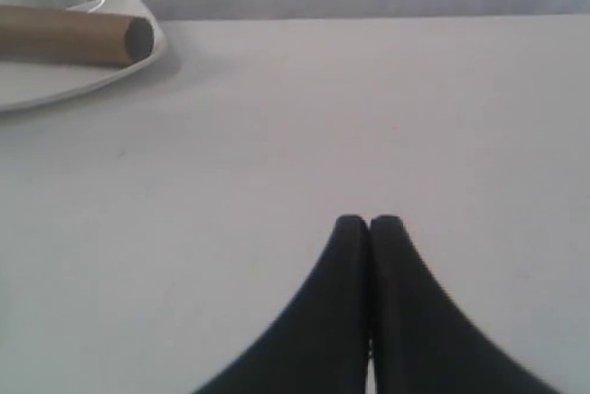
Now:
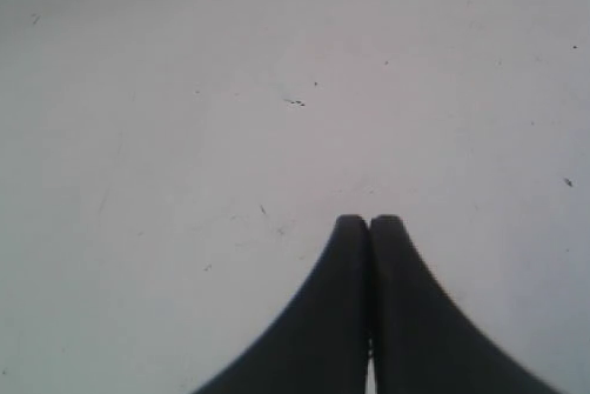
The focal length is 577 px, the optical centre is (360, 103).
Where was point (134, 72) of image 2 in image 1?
[202, 227]
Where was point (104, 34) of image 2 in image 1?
[183, 182]
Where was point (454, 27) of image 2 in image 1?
[508, 269]
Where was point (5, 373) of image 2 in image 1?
out of view
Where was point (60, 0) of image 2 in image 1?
[151, 138]
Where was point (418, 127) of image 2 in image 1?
hidden
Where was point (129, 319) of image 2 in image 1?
out of view
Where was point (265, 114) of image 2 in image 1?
hidden
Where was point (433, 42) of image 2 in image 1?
[486, 279]
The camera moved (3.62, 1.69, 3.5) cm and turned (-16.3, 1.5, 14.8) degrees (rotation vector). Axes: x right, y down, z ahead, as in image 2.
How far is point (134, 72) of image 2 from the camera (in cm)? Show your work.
In image 1: (202, 227)
Lens distortion: small
Without the rotation = (202, 227) rotated by (16.3, -1.5, -14.8) degrees = (206, 100)
Parallax in x = 206 - 134 = 72 px
Pixels from centre = 206 - 360 = -154 px
Depth = (focal length · move right - pixels from centre · move ahead) / parallax = (577 · 3.62 - (-154) · 3.5) / 72 = (2088.74 - (-539)) / 72 = 2627.74 / 72 = 36.5 cm
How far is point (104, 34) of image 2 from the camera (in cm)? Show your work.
In image 1: (183, 182)
Lens distortion: small
Without the rotation = (183, 182) rotated by (16.3, -1.5, -14.8) degrees = (173, 63)
Parallax in x = 173 - 104 = 69 px
Pixels from centre = 173 - 360 = -187 px
Depth = (focal length · move right - pixels from centre · move ahead) / parallax = (577 · 3.62 - (-187) · 3.5) / 69 = (2088.74 - (-654.5)) / 69 = 2743.24 / 69 = 39.8 cm
